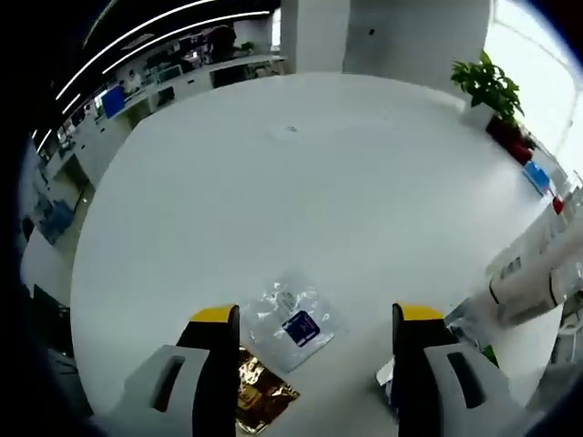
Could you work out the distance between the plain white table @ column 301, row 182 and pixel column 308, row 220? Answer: Approximately 5.6 centimeters
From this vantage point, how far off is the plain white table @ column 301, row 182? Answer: Approximately 22.0 centimeters
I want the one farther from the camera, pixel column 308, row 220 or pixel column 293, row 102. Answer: Pixel column 293, row 102
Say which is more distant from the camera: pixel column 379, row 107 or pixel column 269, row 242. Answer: Pixel column 379, row 107
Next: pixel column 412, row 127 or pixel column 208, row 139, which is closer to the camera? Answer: Pixel column 208, row 139
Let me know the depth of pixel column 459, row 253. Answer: Approximately 16.7 centimeters
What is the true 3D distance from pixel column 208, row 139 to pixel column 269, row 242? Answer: Approximately 25.0 centimeters
